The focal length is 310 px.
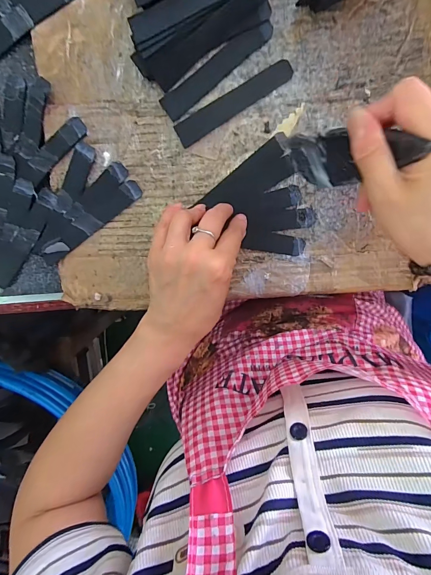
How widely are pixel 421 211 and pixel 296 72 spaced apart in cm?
18.0

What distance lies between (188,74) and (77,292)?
23.5 centimetres

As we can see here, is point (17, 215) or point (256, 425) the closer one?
point (256, 425)

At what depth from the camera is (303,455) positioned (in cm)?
21.5

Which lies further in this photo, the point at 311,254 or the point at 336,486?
the point at 311,254

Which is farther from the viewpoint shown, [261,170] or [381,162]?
[261,170]

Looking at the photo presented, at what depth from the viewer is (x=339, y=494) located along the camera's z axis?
0.20m

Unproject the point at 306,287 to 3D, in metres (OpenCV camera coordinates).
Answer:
(0.093, 0.000, 0.320)

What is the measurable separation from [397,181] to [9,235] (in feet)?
1.15

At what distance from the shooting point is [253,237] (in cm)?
31.7

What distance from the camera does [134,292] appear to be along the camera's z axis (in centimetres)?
32.2

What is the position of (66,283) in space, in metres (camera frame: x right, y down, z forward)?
(-0.151, -0.004, 0.319)

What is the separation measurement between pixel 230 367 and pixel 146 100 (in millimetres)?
265

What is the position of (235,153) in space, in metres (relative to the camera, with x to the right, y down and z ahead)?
(0.019, -0.128, 0.301)

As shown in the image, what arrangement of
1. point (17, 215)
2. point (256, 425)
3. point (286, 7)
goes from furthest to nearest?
1. point (17, 215)
2. point (286, 7)
3. point (256, 425)

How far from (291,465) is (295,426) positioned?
0.03 meters

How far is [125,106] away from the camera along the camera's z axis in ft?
0.97

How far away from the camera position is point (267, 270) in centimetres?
31.9

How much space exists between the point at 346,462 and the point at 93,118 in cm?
35.2

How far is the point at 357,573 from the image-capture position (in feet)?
0.49

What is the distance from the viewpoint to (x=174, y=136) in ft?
0.99

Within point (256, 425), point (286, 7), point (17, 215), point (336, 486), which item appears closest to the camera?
point (336, 486)

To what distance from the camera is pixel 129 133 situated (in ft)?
0.99
